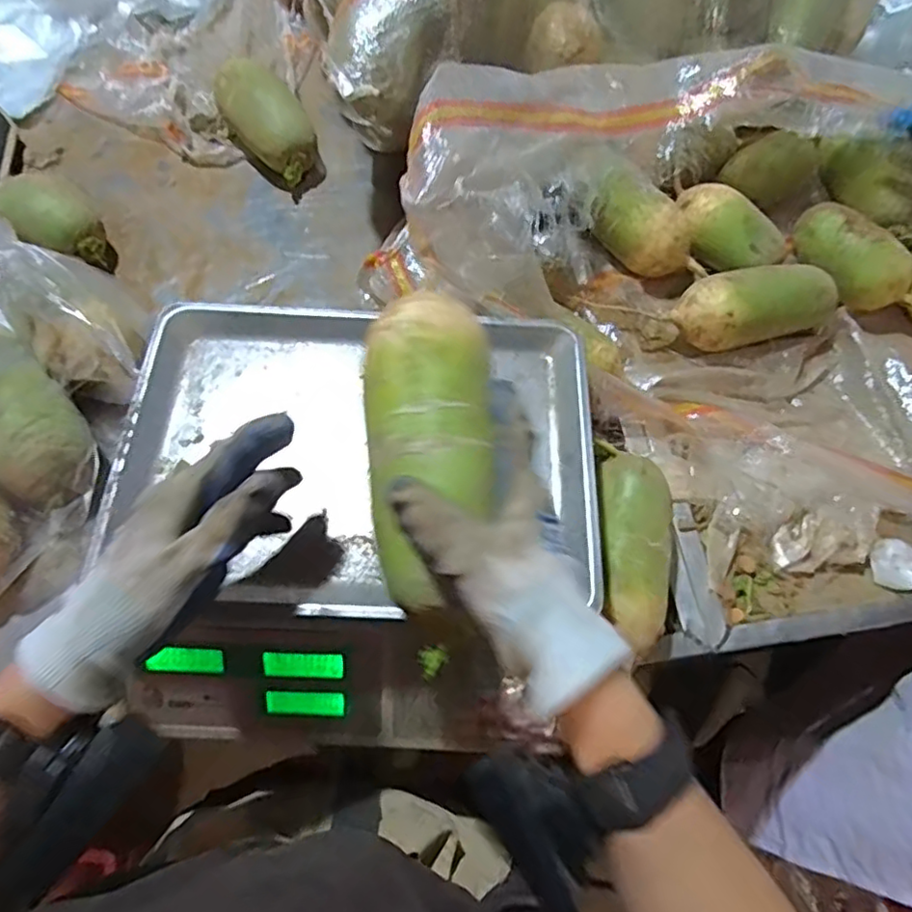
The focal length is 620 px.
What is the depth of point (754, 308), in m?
0.593
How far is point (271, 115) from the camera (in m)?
0.688
